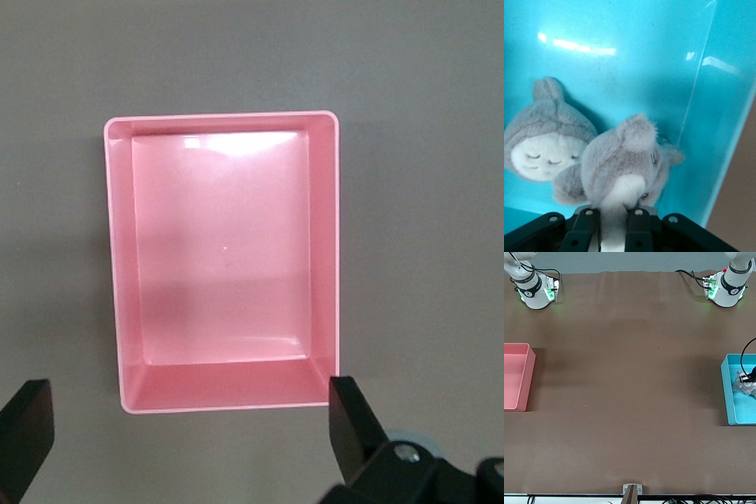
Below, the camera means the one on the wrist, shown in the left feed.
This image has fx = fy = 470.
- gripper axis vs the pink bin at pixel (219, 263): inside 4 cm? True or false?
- false
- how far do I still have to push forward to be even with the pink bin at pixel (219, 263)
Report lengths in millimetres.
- around 429 mm
